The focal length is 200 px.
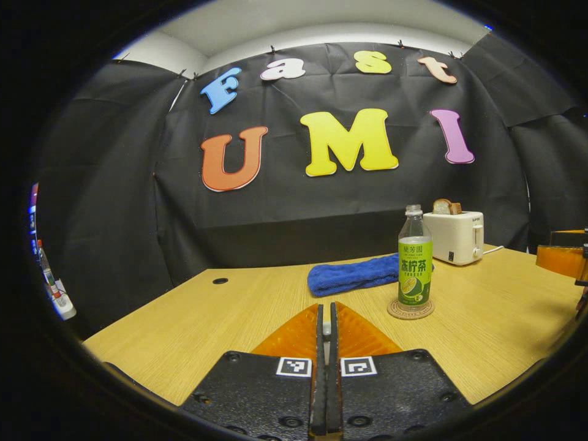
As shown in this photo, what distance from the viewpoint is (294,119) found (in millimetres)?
682

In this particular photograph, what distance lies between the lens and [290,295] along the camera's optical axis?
432 millimetres

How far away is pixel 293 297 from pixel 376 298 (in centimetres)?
18.7

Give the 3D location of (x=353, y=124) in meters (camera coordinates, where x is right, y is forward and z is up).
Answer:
(0.210, 0.641, 0.420)

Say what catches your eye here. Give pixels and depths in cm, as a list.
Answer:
- round coaster (411, 309): 25.4 cm
- green label (414, 263): 24.5 cm
- folded blue towel (356, 274): 42.0 cm
- white toaster (456, 237): 38.0 cm

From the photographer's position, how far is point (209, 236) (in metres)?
0.727

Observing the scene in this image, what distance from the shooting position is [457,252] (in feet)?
1.223

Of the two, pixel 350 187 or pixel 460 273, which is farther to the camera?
pixel 350 187

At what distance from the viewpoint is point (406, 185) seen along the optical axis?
0.602 m

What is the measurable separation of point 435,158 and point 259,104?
0.777m

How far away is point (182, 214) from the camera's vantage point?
2.444ft

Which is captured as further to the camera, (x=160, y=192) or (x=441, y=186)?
(x=160, y=192)

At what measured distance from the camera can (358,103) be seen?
63.5 cm

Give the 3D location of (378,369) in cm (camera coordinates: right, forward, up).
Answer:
(3.2, 5.4, -7.2)

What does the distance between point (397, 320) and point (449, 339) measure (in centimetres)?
10.5

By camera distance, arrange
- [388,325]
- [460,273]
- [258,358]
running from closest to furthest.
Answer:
1. [258,358]
2. [388,325]
3. [460,273]

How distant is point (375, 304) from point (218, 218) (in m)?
0.630

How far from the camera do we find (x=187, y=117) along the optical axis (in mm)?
755
